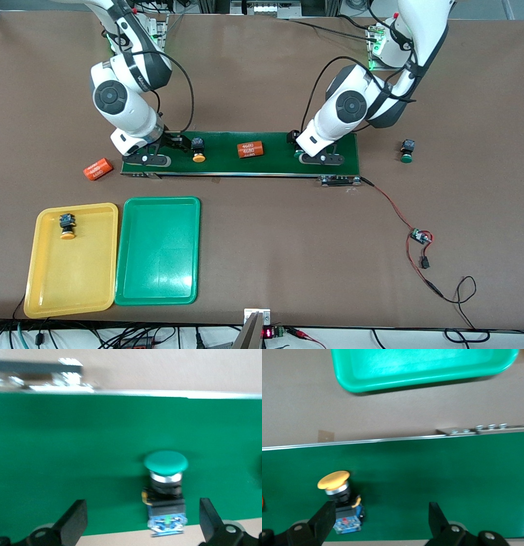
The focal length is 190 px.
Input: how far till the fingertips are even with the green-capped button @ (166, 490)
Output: 2.8 cm.
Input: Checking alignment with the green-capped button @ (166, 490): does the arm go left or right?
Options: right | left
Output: right
